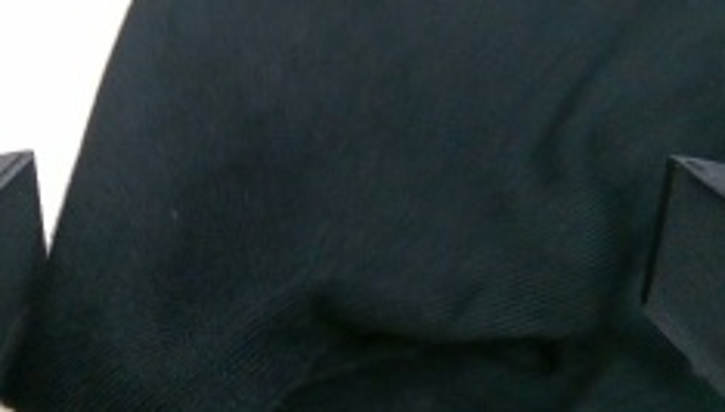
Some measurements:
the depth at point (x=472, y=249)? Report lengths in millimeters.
154 millimetres
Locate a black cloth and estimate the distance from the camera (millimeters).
(x=494, y=88), 166 millimetres
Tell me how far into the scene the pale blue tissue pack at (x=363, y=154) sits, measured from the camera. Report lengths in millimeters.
not found
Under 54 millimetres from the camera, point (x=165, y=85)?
no
